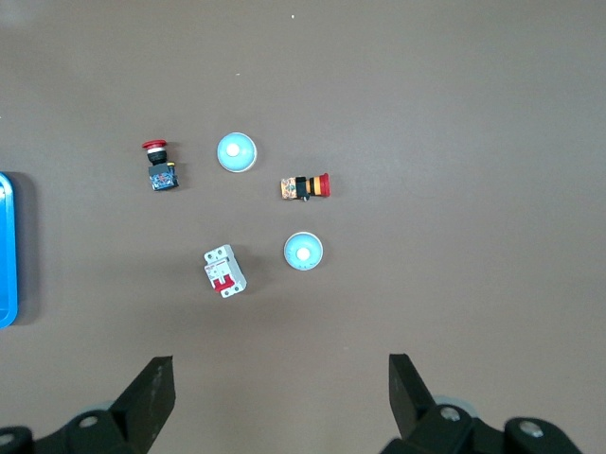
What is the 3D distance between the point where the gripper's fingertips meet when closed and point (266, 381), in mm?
521

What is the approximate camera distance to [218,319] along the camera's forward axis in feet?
2.07

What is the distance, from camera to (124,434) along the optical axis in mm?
111

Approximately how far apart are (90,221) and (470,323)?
671mm

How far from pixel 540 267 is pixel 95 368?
0.79 m

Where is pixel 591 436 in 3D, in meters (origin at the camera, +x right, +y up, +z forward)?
(0.502, -0.365, 0.639)

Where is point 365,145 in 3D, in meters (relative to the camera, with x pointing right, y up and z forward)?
(0.099, 0.137, 0.604)

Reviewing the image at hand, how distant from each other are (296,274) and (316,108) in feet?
0.91

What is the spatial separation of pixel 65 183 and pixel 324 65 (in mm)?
476

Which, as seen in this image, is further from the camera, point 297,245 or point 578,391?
point 578,391

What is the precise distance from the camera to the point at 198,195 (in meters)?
0.61

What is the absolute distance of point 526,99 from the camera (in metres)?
0.59

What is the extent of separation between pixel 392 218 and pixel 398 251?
2.24 inches

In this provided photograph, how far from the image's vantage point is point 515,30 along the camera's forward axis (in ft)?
1.92

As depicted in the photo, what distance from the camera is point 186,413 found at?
644 mm

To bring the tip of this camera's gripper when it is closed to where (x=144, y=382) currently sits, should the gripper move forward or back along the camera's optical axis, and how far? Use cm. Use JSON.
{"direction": "back", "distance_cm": 3.9}

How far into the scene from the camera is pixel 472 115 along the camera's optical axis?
597mm

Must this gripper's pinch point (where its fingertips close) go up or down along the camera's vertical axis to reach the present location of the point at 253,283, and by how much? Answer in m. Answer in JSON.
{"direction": "down", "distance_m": 0.034}

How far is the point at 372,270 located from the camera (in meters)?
0.62

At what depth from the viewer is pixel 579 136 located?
1.960 ft

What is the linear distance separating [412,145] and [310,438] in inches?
21.21

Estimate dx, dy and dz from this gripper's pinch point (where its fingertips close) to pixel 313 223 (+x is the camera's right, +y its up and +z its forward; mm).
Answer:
(26, 68, 451)

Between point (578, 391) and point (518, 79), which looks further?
point (578, 391)

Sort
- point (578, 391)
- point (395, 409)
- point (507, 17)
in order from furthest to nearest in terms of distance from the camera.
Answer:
point (578, 391) → point (507, 17) → point (395, 409)

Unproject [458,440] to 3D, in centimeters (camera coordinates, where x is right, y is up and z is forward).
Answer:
(4.0, -5.5, 9.4)

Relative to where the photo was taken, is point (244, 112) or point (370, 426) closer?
point (244, 112)

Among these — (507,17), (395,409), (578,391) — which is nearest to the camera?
(395,409)
